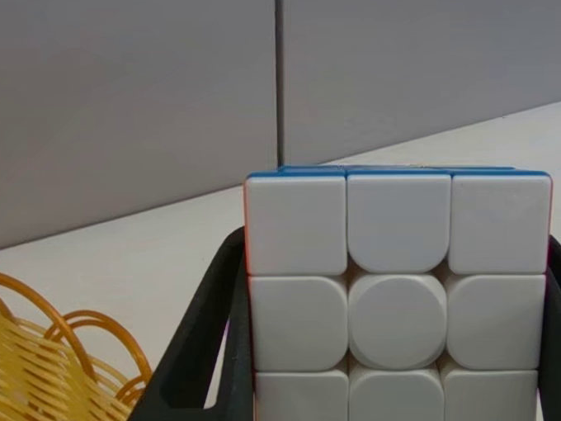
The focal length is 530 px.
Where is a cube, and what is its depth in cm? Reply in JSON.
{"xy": [488, 418], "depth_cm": 11.2}
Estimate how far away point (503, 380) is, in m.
0.11
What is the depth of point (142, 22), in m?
0.20
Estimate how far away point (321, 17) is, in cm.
23.0
